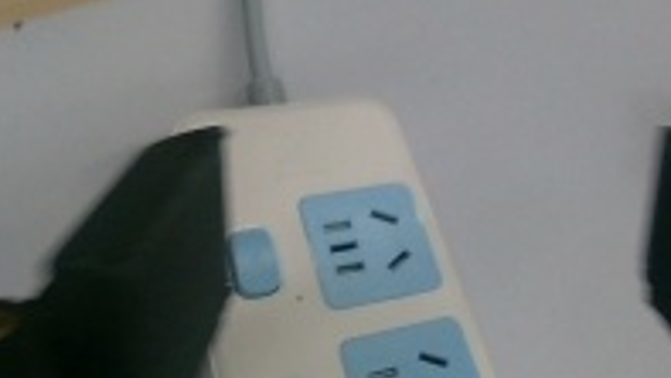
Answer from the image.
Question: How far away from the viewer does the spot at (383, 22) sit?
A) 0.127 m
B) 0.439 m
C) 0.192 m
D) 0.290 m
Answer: D

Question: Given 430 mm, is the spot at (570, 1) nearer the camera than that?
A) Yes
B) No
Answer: A

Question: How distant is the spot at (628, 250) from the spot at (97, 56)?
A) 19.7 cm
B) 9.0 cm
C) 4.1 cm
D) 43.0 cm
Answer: A

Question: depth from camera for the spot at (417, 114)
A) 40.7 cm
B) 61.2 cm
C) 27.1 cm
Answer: C

